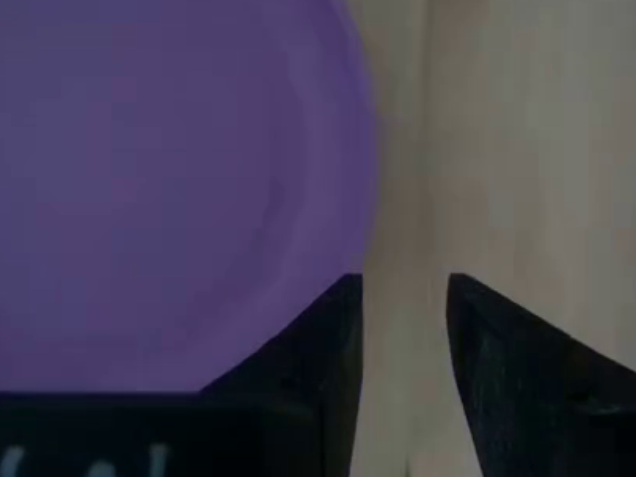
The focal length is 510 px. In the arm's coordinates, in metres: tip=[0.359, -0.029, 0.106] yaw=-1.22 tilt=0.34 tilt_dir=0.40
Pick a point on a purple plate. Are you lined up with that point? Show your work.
Purple plate: at (96, 146)
Spot straight below the gripper: (394, 254)
Gap right in the image ≈ -0.116 m
Gap up in the image ≈ 0.044 m
Image right, in the arm's axes = (cos(yaw), sin(yaw)) = (cos(-1.22), sin(-1.22)) = (0.344, -0.939)
Image up, in the arm's axes = (-sin(yaw), cos(yaw)) = (0.939, 0.344)
Move = gap right × image right + gap up × image up = -0.116 × (0.344, -0.939) + 0.044 × (0.939, 0.344) = (0.001, 0.124) m
Goal = tip + move = (0.359, -0.029) + (0.001, 0.124) = (0.360, 0.095) m
Length of the move = √(0.001² + 0.124²) = 0.124 m
Lined up (within 0.02 m)? 0.124 ≥ 0.02, so no
